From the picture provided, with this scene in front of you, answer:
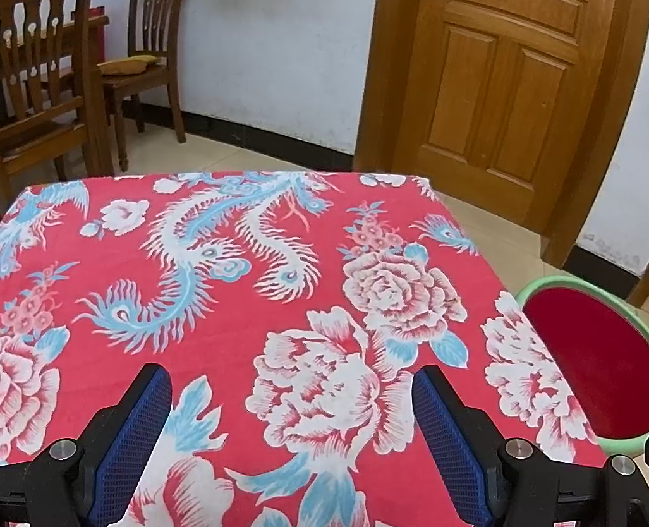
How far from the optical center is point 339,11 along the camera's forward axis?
1.29 m

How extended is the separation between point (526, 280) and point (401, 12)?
1100 mm

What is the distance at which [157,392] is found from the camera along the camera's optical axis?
10.0cm

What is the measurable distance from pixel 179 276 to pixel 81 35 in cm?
101.9

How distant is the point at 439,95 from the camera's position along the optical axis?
1.49 meters

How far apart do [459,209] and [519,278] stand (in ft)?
1.45

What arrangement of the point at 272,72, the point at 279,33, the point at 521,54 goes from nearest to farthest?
the point at 521,54, the point at 279,33, the point at 272,72

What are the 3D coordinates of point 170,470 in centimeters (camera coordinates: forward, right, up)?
(20.0, -9.2, -12.6)

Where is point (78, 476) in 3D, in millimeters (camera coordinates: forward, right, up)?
(61, -51, -45)

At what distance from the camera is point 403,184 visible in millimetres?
530

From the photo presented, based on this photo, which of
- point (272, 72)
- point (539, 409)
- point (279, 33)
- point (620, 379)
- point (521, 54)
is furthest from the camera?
point (272, 72)

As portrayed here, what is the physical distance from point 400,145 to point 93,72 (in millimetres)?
1315

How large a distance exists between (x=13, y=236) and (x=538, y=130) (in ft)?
5.50

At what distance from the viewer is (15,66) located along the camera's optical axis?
692 millimetres

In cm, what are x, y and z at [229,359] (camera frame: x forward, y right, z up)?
(27.3, -6.9, -7.1)

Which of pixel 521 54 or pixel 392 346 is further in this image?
pixel 521 54

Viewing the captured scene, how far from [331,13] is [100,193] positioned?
1290mm

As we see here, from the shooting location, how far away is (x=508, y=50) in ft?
4.08

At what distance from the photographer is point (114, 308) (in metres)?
0.29

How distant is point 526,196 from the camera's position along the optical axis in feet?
4.99

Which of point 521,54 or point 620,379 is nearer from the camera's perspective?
point 620,379

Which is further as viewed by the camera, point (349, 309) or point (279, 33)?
point (279, 33)

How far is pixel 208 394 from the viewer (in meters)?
0.25
